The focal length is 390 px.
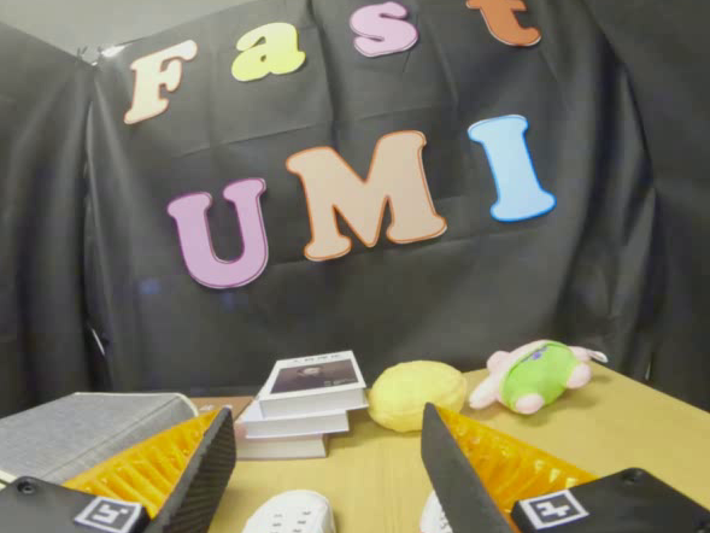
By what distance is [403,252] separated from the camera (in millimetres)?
1075

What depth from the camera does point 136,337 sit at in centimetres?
116.1

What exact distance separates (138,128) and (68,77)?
437 millimetres

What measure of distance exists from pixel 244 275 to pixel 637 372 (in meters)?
1.218

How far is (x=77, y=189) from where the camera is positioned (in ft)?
3.687

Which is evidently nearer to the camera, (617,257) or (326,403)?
(326,403)

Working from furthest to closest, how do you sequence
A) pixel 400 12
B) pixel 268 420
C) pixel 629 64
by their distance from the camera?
pixel 400 12
pixel 629 64
pixel 268 420

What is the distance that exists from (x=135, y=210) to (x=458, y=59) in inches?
46.76

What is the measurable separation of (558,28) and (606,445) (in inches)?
53.90

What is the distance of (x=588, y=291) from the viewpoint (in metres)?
0.939

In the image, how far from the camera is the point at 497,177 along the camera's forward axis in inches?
40.28

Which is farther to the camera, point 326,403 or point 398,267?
point 398,267

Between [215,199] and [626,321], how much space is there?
1270mm

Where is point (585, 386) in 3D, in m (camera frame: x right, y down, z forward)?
(0.429, 0.254, 0.613)

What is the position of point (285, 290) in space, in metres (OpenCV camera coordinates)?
(-0.201, 0.078, 1.128)

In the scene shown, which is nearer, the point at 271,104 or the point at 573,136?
the point at 573,136

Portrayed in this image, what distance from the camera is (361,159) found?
1092 millimetres

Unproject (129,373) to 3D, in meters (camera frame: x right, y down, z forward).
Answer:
(-0.752, 0.416, 1.132)

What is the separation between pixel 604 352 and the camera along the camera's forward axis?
35.86 inches

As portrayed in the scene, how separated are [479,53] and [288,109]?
643 millimetres

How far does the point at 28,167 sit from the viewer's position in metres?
0.896

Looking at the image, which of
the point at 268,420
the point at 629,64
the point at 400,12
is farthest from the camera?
the point at 400,12

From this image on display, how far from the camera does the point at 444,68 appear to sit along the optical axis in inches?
41.46
